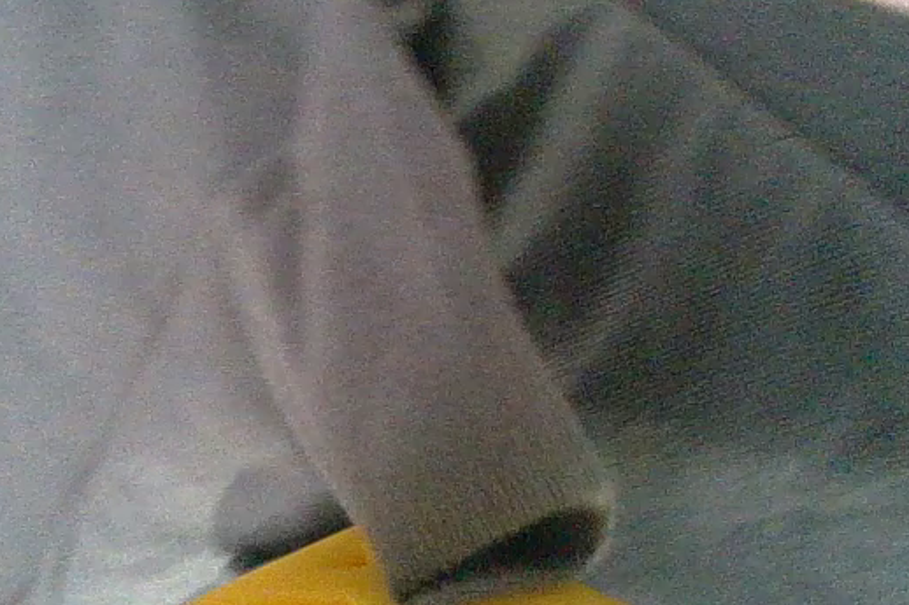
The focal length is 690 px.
distance, fingertips to the fabric at [81, 76] (cm): 9.3
